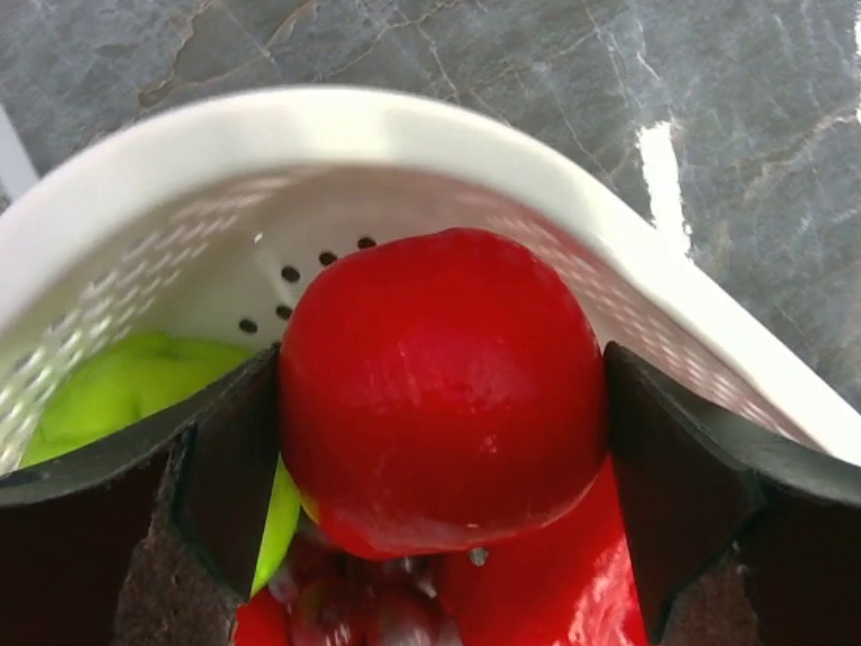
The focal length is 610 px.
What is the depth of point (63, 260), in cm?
9.2
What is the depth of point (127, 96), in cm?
16.5
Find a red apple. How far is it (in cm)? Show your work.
Pixel: (441, 377)
Endpoints: (425, 234), (457, 549)
Span in pixels = sqrt((457 - 425)^2 + (549 - 234)^2) = 317 px
Actual span ≈ 5.9 cm
Distance = focal length * actual span / span in pixels = 610 * 5.9 / 317 = 11.4 cm
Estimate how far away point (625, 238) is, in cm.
10.3
